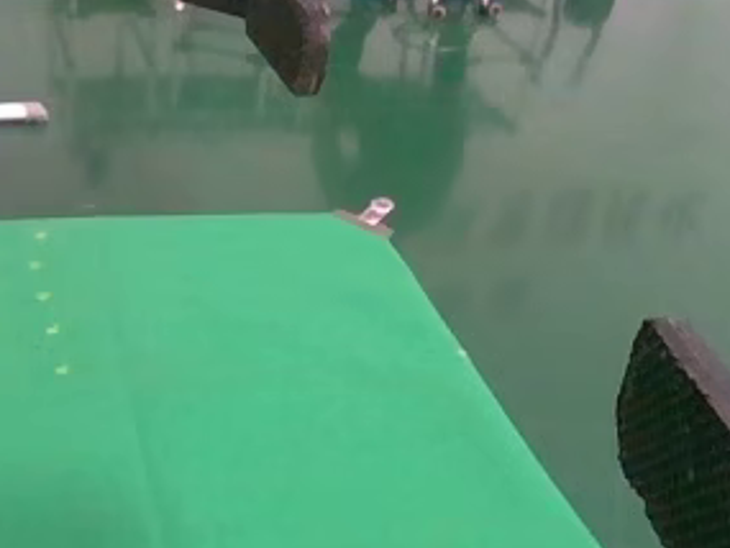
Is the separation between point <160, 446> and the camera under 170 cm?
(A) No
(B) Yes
B
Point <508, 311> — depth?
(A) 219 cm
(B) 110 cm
A
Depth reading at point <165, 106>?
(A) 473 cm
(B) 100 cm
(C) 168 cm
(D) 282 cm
D
